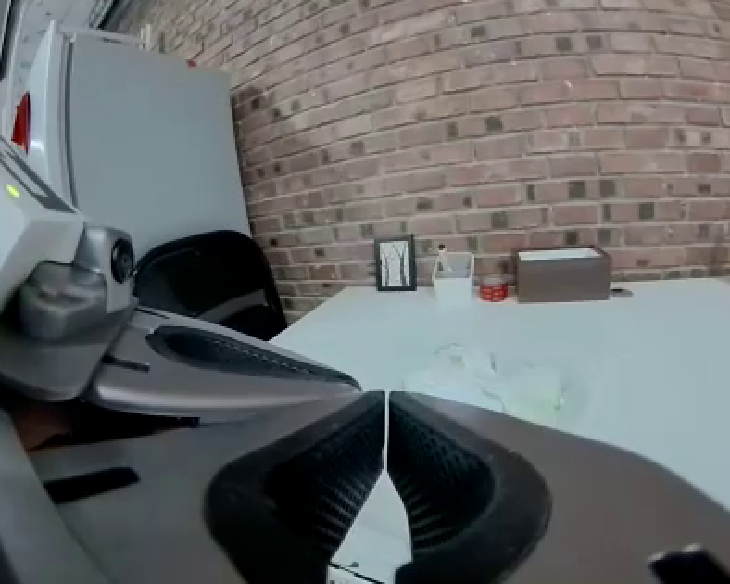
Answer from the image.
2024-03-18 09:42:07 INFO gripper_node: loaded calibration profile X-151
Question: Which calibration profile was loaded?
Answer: The loaded calibration profile was X-151.

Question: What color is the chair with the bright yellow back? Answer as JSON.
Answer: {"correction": "the chair's back is not yellow", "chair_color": "black"}

Question: For this image, determine the depth of the spot @ (493, 384). Report lengths in cm. Answer in a sentence.
Answer: The spot @ (493, 384) sits about 25.9 cm away.

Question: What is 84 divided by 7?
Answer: It's 12

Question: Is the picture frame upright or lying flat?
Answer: The picture frame is standing upright.

Question: Depth of point (421, 117) from the viewer (cm)? Tell me briefly.
Answer: Close to 60.2 cm.

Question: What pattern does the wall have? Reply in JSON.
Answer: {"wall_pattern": "rows of reddish-brown bricks with some darker ones"}

